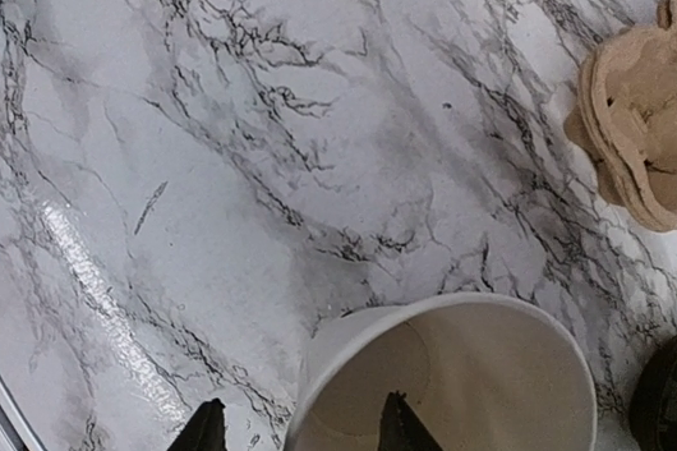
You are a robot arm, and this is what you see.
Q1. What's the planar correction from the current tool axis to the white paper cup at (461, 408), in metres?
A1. 0.064 metres right, 0.055 metres down.

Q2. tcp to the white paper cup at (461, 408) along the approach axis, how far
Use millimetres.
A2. 40 millimetres.

